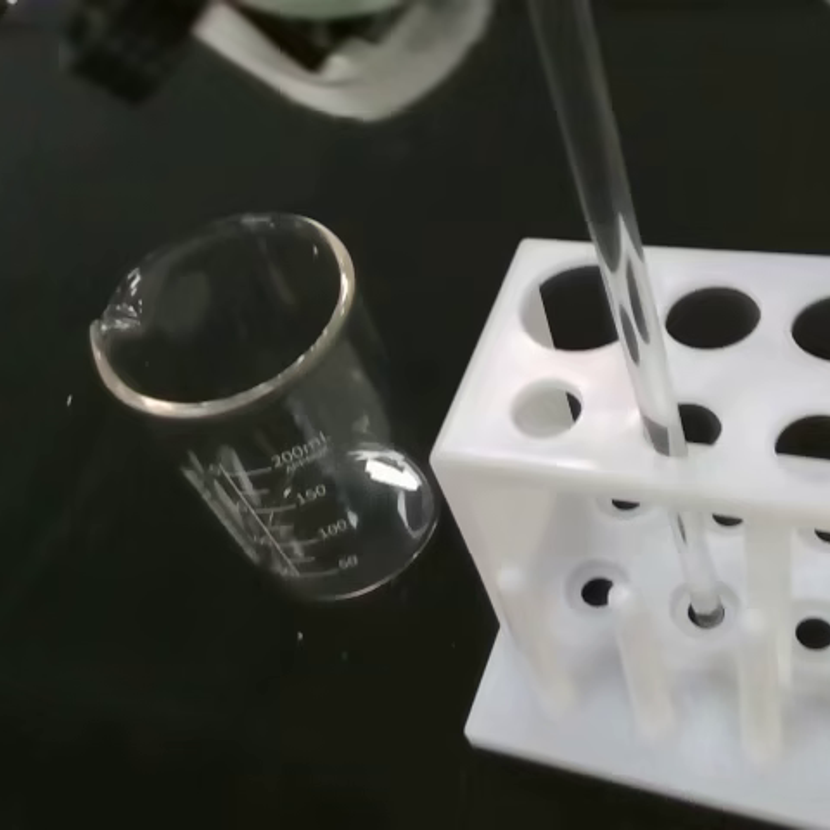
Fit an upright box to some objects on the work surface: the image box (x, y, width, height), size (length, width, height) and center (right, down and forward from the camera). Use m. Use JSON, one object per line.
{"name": "clear glass beaker", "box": [90, 214, 347, 386], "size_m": [0.068, 0.064, 0.097], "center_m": [-0.034, 0.003, 0.300]}

